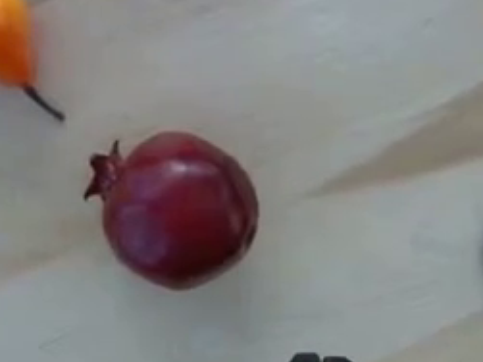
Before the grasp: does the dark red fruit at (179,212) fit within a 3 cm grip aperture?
no

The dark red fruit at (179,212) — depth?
17.7 cm

